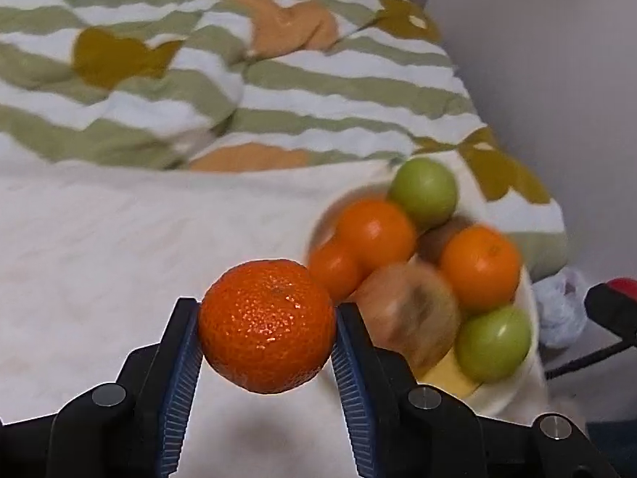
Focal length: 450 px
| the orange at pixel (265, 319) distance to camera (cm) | 10.1 |
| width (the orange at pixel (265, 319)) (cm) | 3.4 |
